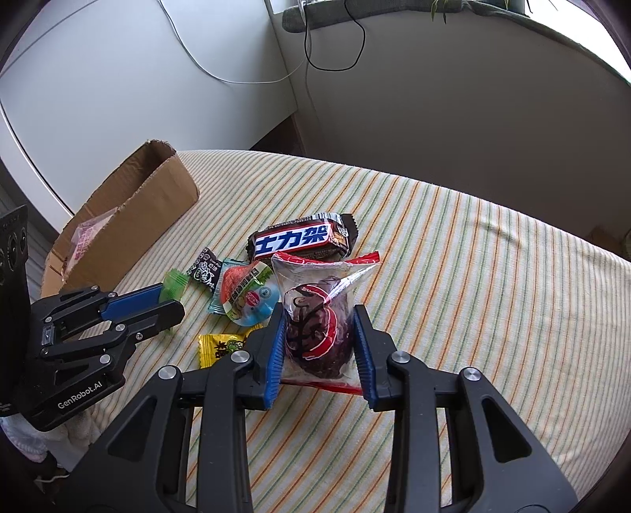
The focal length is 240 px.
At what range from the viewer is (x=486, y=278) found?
13.0 centimetres

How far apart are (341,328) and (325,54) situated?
0.60 metres

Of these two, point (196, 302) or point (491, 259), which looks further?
point (196, 302)

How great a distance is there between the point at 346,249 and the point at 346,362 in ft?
0.25

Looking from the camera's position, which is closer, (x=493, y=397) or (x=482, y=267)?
(x=493, y=397)

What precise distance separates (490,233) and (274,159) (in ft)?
0.73

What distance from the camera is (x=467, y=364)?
10.6 centimetres

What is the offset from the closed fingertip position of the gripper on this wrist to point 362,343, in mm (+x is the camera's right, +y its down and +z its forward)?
(16, 0, -41)

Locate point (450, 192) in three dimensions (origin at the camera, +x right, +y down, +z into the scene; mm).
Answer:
(111, -47, 176)

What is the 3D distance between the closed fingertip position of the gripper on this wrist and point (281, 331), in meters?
0.04

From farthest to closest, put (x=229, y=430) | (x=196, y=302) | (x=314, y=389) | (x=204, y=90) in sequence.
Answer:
(x=204, y=90) > (x=196, y=302) > (x=314, y=389) > (x=229, y=430)

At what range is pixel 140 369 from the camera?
5.48 inches

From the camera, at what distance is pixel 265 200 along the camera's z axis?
21.7 centimetres

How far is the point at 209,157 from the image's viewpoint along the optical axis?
303 mm

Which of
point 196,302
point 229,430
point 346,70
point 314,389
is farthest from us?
point 346,70

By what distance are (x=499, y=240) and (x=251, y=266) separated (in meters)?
0.18

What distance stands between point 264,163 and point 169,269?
14.9 centimetres

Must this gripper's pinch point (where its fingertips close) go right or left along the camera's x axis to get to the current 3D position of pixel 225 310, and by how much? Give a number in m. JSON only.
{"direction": "left", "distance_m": 0.060}

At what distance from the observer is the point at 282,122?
66.2 cm

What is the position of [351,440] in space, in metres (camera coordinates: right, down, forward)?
(0.018, 0.101, 0.098)

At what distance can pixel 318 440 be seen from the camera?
0.10 metres

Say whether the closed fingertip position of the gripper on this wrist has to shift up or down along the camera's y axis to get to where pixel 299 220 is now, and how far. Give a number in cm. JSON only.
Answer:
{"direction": "up", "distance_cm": 5.7}

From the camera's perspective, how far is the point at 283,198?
0.21 metres

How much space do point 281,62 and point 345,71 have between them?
0.19 metres

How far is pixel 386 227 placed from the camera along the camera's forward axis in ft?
0.56

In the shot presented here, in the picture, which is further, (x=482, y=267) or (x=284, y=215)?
(x=284, y=215)

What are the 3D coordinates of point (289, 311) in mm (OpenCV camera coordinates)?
(-12, 27, 104)
